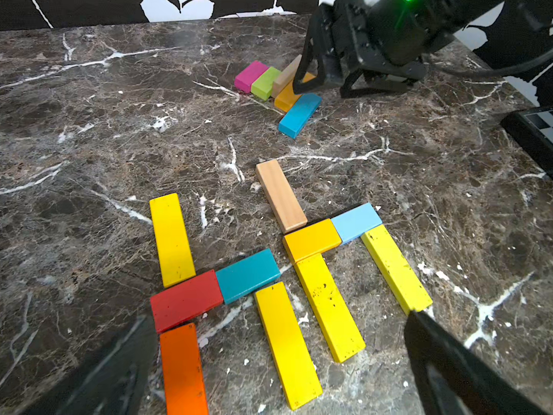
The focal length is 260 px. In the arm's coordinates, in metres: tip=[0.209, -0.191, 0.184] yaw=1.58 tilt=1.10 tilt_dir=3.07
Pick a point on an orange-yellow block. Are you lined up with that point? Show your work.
Orange-yellow block: at (311, 239)
Going straight down, the gripper lands at: (246, 354)
Gap right in the image ~ 0.064 m
Gap up in the image ~ 0.099 m
Image right, in the arm's axes = (cos(yaw), sin(yaw)) = (cos(1.58), sin(1.58)) = (-0.009, 1.000)
Image up, in the arm's axes = (-sin(yaw), cos(yaw)) = (-1.000, -0.009)
Move = gap right * image right + gap up * image up = 0.064 * (-0.009, 1.000) + 0.099 * (-1.000, -0.009) = (-0.100, 0.063) m
Target = tip + move = (0.209, -0.191) + (-0.100, 0.063) = (0.109, -0.128) m
Distance to move = sqrt((-0.100)**2 + 0.063**2) = 0.118 m
Lined up (within 0.02 m)? 0.118 >= 0.02, so no
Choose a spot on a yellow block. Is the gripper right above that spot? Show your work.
Yellow block: at (171, 239)
Going straight down, the gripper lands at: (246, 354)
Gap right in the image ~ -0.084 m
Gap up in the image ~ 0.090 m
Image right, in the arm's axes = (cos(yaw), sin(yaw)) = (cos(1.58), sin(1.58)) = (-0.009, 1.000)
Image up, in the arm's axes = (-sin(yaw), cos(yaw)) = (-1.000, -0.009)
Move = gap right * image right + gap up * image up = -0.084 * (-0.009, 1.000) + 0.090 * (-1.000, -0.009) = (-0.089, -0.085) m
Target = tip + move = (0.209, -0.191) + (-0.089, -0.085) = (0.120, -0.276) m
Distance to move = sqrt((-0.089)**2 + (-0.085)**2) = 0.123 m
Lined up (within 0.02 m)? 0.123 >= 0.02, so no
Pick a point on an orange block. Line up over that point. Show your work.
Orange block: at (182, 369)
Going straight down, the gripper lands at: (246, 354)
Gap right in the image ~ -0.052 m
Gap up in the image ~ -0.012 m
Image right, in the arm's axes = (cos(yaw), sin(yaw)) = (cos(1.58), sin(1.58)) = (-0.009, 1.000)
Image up, in the arm's axes = (-sin(yaw), cos(yaw)) = (-1.000, -0.009)
Move = gap right * image right + gap up * image up = -0.052 * (-0.009, 1.000) + (-0.012) * (-1.000, -0.009) = (0.012, -0.052) m
Target = tip + move = (0.209, -0.191) + (0.012, -0.052) = (0.221, -0.243) m
Distance to move = sqrt(0.012**2 + (-0.052)**2) = 0.053 m
Lined up before moving (within 0.02 m)? 0.053 >= 0.02, so no
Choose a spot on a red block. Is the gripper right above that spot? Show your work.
Red block: at (186, 299)
Going straight down, the gripper lands at: (246, 354)
Gap right in the image ~ -0.059 m
Gap up in the image ~ 0.038 m
Image right, in the arm's axes = (cos(yaw), sin(yaw)) = (cos(1.58), sin(1.58)) = (-0.009, 1.000)
Image up, in the arm's axes = (-sin(yaw), cos(yaw)) = (-1.000, -0.009)
Move = gap right * image right + gap up * image up = -0.059 * (-0.009, 1.000) + 0.038 * (-1.000, -0.009) = (-0.037, -0.059) m
Target = tip + move = (0.209, -0.191) + (-0.037, -0.059) = (0.172, -0.250) m
Distance to move = sqrt((-0.037)**2 + (-0.059)**2) = 0.070 m
Lined up (within 0.02 m)? 0.070 >= 0.02, so no
